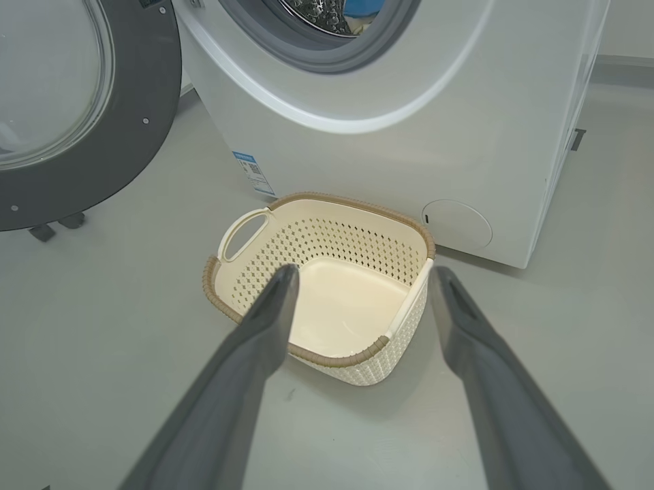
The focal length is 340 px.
<question>How far is the point at (x=298, y=32) from where the picture was taken, in millimetres? Roughly is fine. Leave out the unit.</question>
<answer>477</answer>
<question>Which one is deeper in the image, the point at (x=291, y=121) or the machine located at (x=460, y=137)?</question>
<answer>point at (x=291, y=121)</answer>
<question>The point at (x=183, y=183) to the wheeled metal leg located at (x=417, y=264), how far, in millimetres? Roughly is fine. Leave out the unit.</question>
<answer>Not in this picture.</answer>
<question>Give me the depth of the basket located at (x=325, y=238). Answer in millimetres. Roughly is fine. Leave out the unit.</question>
<answer>594</answer>
<question>Compute the depth of the point at (x=448, y=457) in camera coordinates. Answer in millimetres. Roughly is fine. Leave out the unit.</question>
<answer>374</answer>
